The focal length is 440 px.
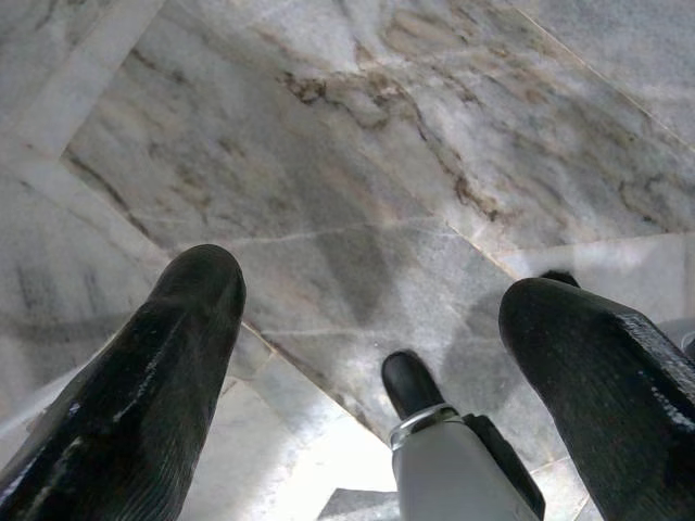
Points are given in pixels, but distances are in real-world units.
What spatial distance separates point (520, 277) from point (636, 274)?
171mm

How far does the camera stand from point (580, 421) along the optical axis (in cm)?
7.5

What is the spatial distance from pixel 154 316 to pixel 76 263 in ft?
2.323

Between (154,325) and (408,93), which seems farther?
(408,93)

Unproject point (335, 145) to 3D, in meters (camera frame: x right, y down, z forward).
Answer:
(-0.024, -0.177, 0.655)

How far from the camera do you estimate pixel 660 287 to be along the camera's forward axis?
25.35 inches

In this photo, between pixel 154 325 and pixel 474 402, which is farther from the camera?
pixel 474 402

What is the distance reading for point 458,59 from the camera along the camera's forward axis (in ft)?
2.147

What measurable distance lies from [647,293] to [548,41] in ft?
1.313

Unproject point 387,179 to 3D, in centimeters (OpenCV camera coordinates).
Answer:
(5.3, -12.6, 65.3)

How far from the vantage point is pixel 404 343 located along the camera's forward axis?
647 millimetres

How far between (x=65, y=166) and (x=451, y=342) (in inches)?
25.11

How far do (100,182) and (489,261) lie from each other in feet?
1.950

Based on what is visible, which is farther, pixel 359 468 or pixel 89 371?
pixel 359 468

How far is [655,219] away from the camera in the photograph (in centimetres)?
64.7

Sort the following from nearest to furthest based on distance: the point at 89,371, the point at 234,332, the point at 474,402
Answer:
the point at 89,371 → the point at 234,332 → the point at 474,402

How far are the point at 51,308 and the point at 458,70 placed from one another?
0.711m

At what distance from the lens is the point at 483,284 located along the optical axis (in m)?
0.647

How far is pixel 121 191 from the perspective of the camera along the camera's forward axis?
0.663 metres

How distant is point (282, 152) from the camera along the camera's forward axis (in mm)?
656

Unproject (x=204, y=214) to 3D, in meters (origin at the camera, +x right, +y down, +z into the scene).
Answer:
(-0.218, -0.076, 0.657)

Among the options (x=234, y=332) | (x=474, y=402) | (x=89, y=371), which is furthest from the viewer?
(x=474, y=402)

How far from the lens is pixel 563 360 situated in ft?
0.261
